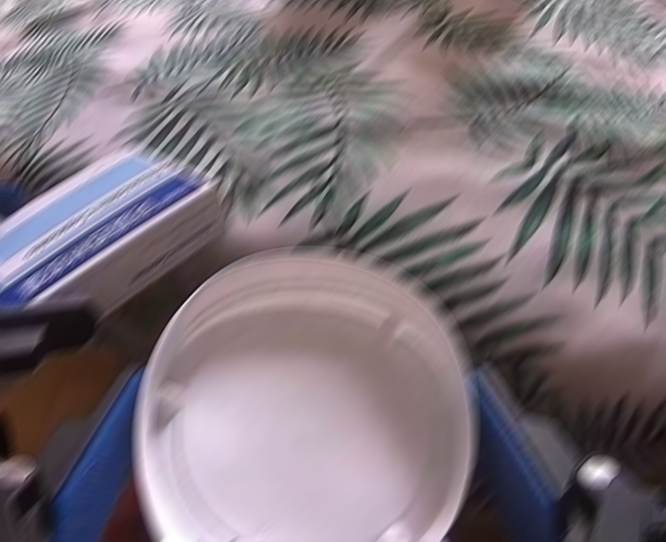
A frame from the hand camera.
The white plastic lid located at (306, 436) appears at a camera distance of 11.1 cm.
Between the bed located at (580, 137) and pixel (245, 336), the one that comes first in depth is pixel (245, 336).
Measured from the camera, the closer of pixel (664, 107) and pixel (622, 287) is pixel (622, 287).
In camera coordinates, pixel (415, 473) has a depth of 10.6 cm.
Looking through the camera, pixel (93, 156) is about 24.0 cm away.
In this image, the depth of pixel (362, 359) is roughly 12.2 cm.
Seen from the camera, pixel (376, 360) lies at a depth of 12.2 cm.
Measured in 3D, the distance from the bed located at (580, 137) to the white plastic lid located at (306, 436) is 19.8 cm.
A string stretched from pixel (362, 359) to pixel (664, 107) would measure 24.5 cm.
